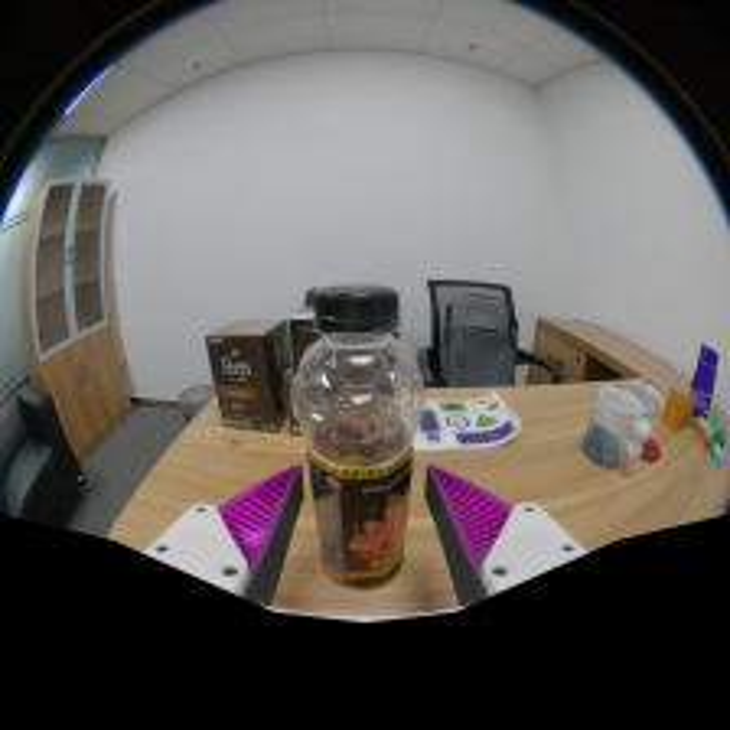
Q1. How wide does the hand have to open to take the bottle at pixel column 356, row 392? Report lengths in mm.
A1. About 53 millimetres.

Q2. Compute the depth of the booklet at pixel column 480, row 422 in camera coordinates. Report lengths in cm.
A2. About 42.3 centimetres.

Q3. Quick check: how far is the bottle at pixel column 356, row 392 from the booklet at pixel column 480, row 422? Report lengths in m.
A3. About 0.359 metres.

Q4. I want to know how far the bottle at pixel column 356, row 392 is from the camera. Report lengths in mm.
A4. About 127 millimetres.

